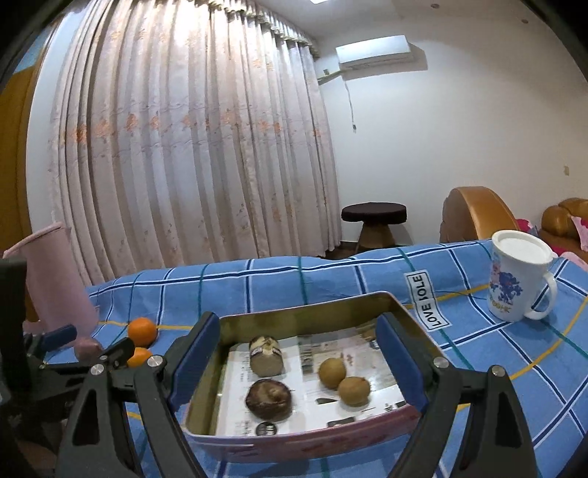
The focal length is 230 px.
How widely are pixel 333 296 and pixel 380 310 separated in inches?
2.50

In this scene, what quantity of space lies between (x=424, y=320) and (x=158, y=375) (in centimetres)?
28.2

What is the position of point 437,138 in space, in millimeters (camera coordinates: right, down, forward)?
(1423, -1165, 1738)

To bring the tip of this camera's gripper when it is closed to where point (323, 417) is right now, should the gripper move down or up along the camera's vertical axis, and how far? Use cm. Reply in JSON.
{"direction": "down", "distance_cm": 9.9}

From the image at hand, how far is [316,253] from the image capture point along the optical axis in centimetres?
221.1

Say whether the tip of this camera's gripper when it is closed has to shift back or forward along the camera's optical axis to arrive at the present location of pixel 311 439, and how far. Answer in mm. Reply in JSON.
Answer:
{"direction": "back", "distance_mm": 25}

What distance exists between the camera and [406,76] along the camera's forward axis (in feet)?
5.283

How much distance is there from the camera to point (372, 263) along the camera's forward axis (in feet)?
0.986

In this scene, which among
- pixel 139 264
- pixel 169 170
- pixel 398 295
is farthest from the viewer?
pixel 169 170

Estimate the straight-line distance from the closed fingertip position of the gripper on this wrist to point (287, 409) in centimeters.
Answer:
9.6

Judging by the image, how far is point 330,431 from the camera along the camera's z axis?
0.102m

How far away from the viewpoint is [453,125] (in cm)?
159.3

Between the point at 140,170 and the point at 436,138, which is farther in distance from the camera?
the point at 436,138

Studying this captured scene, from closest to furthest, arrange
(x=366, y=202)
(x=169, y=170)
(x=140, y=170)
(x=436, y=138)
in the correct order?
(x=140, y=170)
(x=169, y=170)
(x=436, y=138)
(x=366, y=202)

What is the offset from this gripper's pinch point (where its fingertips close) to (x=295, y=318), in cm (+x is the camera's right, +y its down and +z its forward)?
(-0.2, 3.7, 11.7)

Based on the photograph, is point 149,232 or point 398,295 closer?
point 398,295

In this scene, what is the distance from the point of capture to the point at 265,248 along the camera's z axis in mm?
1561

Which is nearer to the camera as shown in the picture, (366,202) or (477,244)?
(477,244)

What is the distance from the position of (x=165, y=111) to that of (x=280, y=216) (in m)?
1.115

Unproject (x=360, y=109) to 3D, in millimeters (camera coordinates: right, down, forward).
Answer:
(695, -1555, 2012)

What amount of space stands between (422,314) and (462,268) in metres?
0.100

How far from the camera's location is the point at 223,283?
318 mm

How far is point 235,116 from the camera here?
1234mm

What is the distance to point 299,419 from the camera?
15.1cm

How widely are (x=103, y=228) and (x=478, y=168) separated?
9.639 feet

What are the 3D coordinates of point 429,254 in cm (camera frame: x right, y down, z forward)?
(19.6, 0.1, 29.1)

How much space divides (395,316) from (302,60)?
8.570 ft
